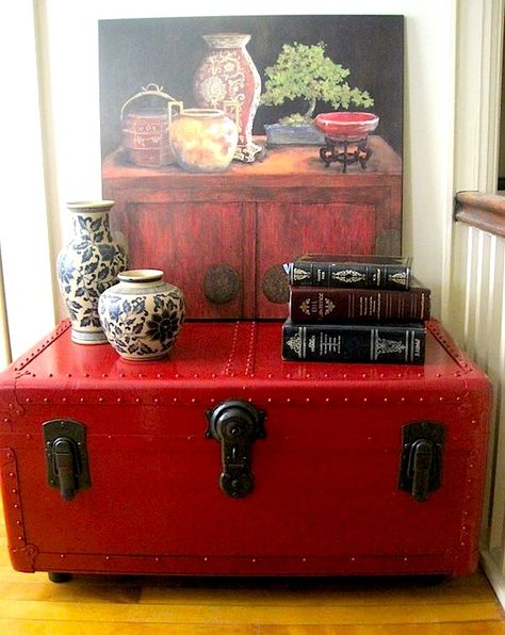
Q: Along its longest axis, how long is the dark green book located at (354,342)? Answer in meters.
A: around 0.24 m
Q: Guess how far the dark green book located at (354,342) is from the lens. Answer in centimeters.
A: Close to 180 cm.
